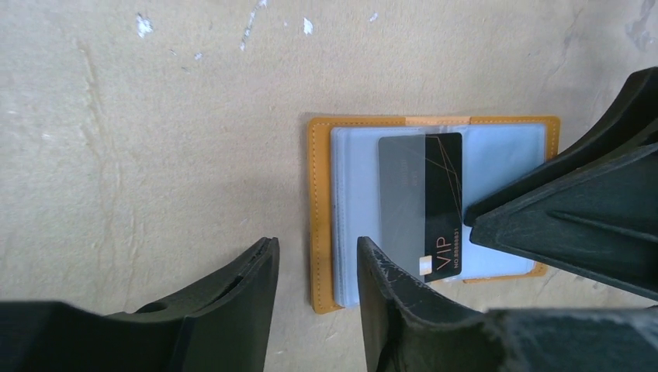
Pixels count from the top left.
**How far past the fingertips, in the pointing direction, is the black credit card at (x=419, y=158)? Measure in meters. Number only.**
0.052

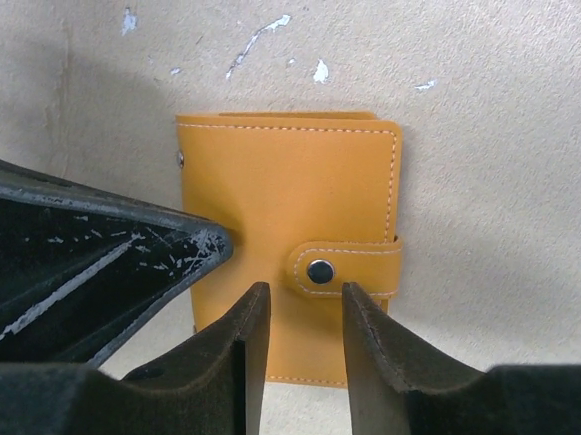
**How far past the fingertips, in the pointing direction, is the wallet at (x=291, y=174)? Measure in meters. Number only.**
0.030

